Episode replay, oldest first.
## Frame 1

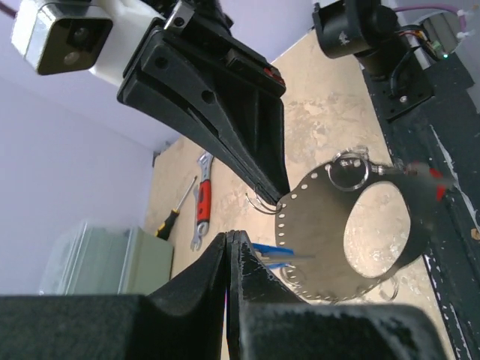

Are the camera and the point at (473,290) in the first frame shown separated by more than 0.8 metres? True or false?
False.

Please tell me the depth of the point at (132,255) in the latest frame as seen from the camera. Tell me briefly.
Around 0.668 metres.

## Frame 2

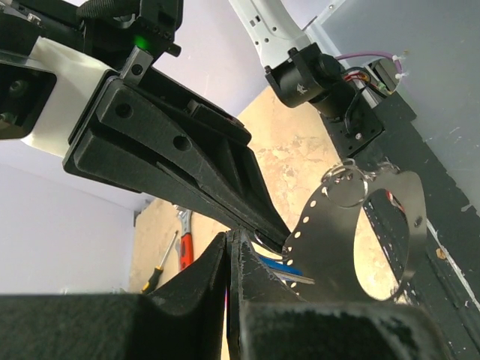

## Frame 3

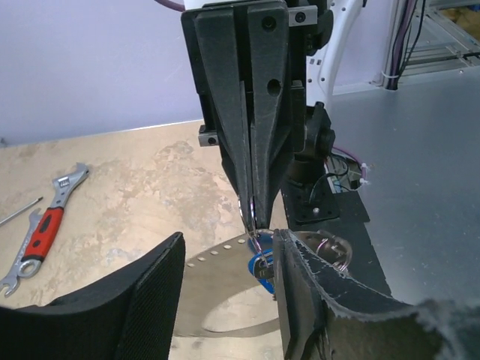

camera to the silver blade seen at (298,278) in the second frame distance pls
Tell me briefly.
About 0.176 metres.

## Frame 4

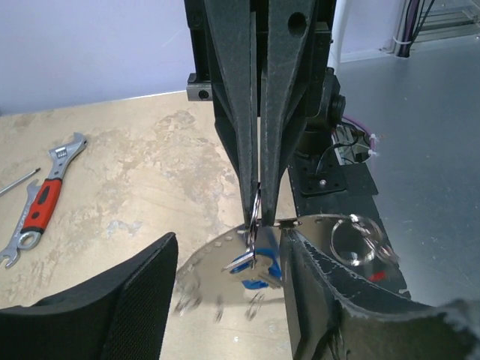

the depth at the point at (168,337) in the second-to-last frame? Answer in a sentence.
The camera is 0.114 metres from the point at (168,337) in the second-to-last frame.

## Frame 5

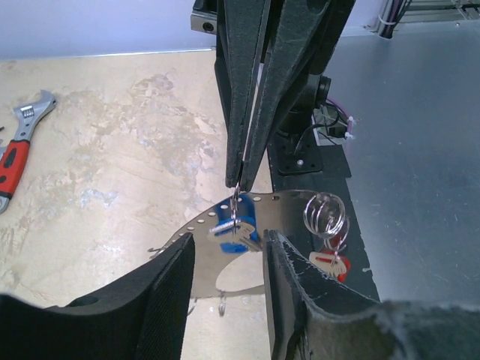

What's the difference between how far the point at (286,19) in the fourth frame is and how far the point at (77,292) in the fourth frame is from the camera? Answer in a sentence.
That's about 0.047 metres.

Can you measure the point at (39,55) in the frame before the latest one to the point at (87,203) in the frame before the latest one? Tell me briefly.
Around 0.391 metres.

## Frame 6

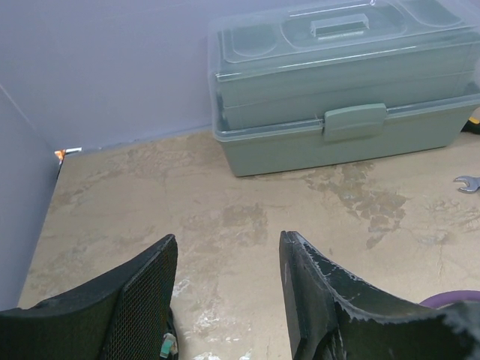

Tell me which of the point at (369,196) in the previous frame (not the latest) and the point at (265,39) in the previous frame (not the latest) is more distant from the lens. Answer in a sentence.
It would be the point at (369,196) in the previous frame (not the latest).

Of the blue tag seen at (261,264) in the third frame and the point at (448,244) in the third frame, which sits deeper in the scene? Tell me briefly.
Probably the point at (448,244) in the third frame.

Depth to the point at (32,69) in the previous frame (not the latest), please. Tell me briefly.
Somewhere near 0.666 metres.

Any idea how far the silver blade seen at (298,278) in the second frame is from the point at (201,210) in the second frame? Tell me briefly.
Looks like 0.065 metres.

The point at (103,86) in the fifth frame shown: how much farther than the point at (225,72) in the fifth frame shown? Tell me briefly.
Approximately 0.476 metres.

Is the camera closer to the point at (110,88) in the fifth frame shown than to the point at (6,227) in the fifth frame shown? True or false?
False.

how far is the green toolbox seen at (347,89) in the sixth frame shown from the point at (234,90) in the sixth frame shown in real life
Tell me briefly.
approx 0.164 metres

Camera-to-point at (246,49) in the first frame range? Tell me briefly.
Roughly 0.225 metres.

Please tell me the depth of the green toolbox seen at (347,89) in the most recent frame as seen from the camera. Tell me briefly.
Maybe 0.464 metres.

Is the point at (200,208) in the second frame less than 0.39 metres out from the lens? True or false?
True.

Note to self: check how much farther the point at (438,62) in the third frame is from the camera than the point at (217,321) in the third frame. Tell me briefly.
Estimated 0.379 metres.

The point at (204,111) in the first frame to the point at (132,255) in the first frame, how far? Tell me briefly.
roughly 0.542 metres

